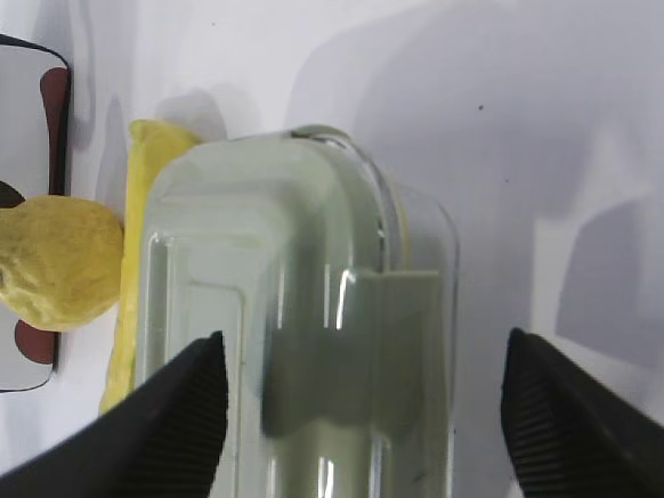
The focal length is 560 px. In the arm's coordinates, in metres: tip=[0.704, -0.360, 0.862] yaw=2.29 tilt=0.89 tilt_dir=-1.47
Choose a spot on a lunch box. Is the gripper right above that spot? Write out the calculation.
Lunch box: pixel (302, 343)
Going straight down, the gripper lands at: (362, 369)
Error right in the image ≈ -0.005 m
Error up in the image ≈ 0.006 m
Image right, in the arm's axes = (cos(yaw), sin(yaw)) = (cos(2.29), sin(2.29)) = (-0.659, 0.752)
Image up, in the arm's axes = (-sin(yaw), cos(yaw)) = (-0.752, -0.659)
Move = error right × image right + error up × image up = -0.005 × (-0.659, 0.752) + 0.006 × (-0.752, -0.659) = (-0.001, -0.008) m
Goal = tip + move = (0.704, -0.360) + (-0.001, -0.008) = (0.703, -0.368) m
Length of the move = √((-0.001)² + (-0.008)²) = 0.008 m
Lined up (within 0.02 m)? 0.008 < 0.02, so yes
